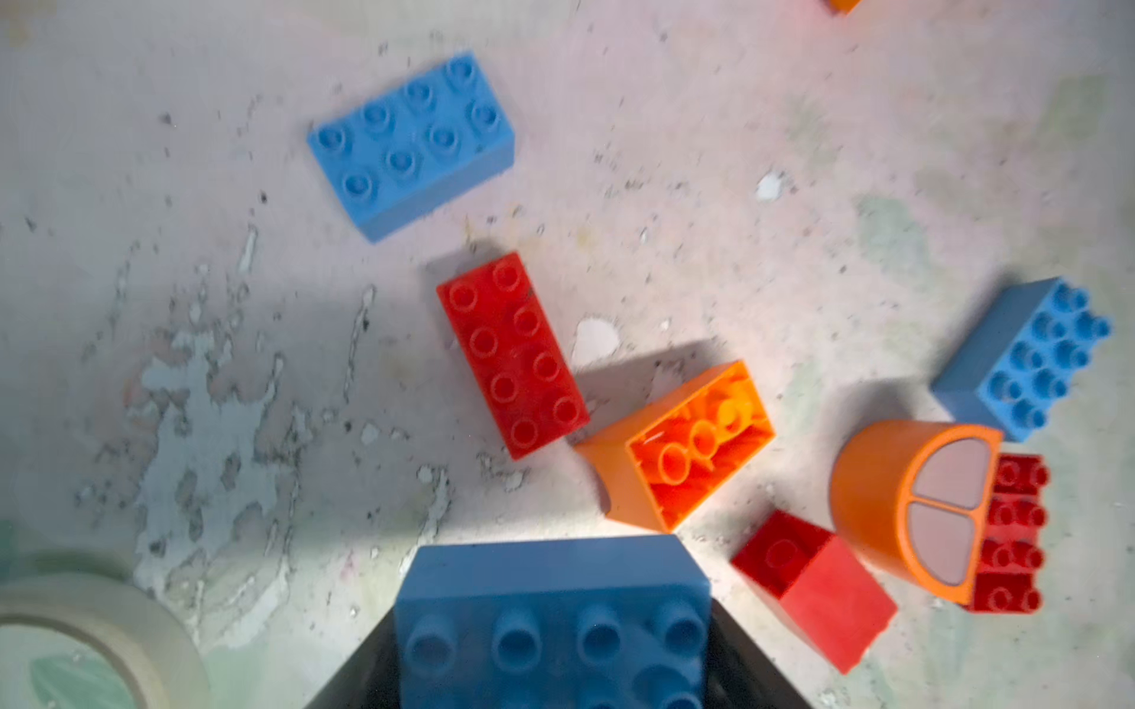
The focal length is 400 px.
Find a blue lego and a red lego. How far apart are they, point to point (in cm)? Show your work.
Blue lego: pixel (427, 141), depth ~ 13.6 cm
Red lego: pixel (490, 303), depth ~ 13.8 cm
Gap across the image ~ 5.6 cm
Depth gap = 13.8 - 13.6 = 0.2 cm
Distance = sqrt(gap across the image**2 + depth gap**2) = sqrt(5.6**2 + 0.2**2) = 5.6 cm
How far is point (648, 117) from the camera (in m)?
0.166
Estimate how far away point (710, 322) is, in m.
0.169
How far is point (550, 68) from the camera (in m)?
0.161
